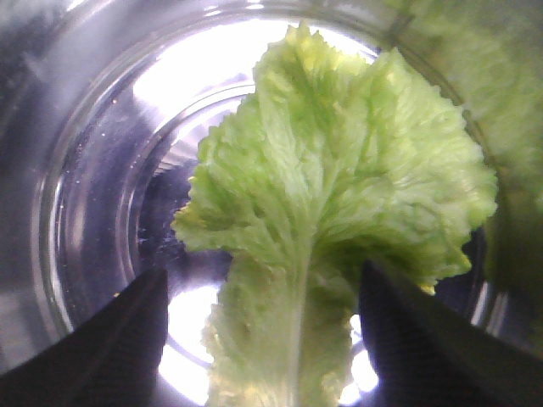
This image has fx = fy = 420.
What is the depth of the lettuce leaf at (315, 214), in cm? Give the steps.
True size ≈ 10.7 cm
Edge pixels: (208, 332), (433, 86)
Apparent size = sqrt((433 - 208)^2 + (332 - 86)^2) = 333 px
Distance from the camera = focal length * true size / apparent size = 420 * 10.7 / 333 = 13.5 cm
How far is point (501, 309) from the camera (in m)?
0.155
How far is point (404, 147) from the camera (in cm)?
12.5
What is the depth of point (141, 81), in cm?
17.6
